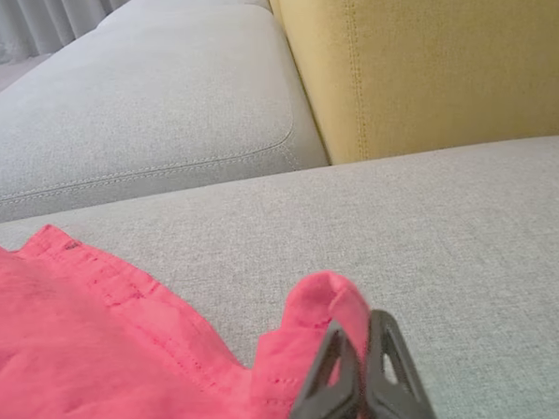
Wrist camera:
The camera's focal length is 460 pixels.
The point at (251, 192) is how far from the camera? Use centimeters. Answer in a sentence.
The camera sees the point at (251, 192) at a depth of 36.7 cm.
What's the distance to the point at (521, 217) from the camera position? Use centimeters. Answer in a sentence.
From where the picture was taken, the point at (521, 217) is about 26.6 cm away.
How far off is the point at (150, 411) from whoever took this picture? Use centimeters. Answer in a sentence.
Relative to the camera, the point at (150, 411) sits at a depth of 12.8 cm.
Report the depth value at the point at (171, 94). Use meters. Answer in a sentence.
The z-distance from the camera to the point at (171, 94) is 0.684 m.
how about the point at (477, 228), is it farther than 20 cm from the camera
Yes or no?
yes
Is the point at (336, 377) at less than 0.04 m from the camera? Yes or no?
no
